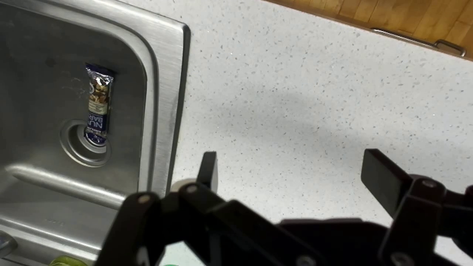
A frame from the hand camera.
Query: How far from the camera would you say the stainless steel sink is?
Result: Roughly 0.596 m.
